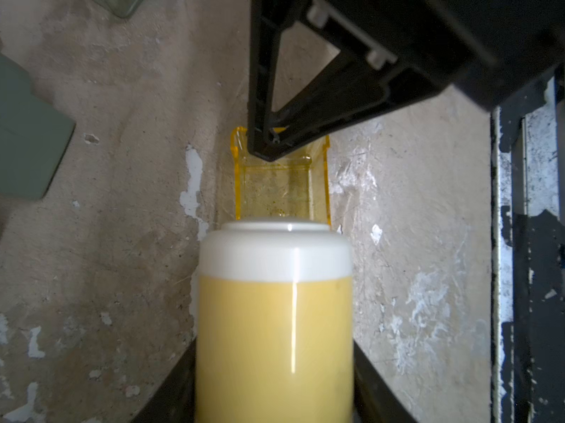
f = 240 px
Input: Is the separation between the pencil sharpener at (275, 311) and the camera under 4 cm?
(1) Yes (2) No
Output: 2
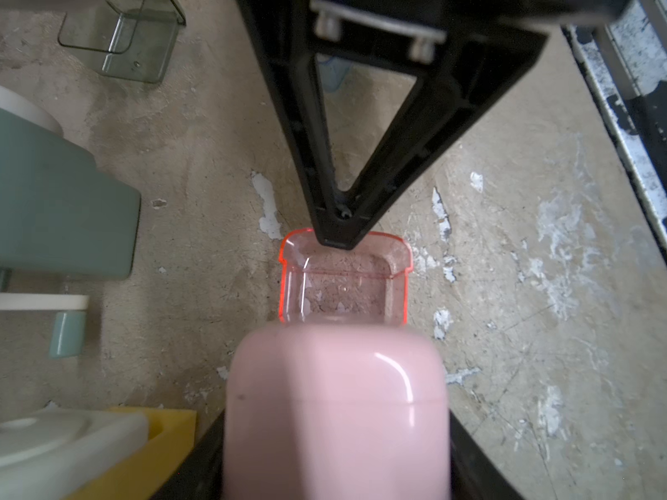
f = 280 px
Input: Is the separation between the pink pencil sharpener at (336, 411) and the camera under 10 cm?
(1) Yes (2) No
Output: 1
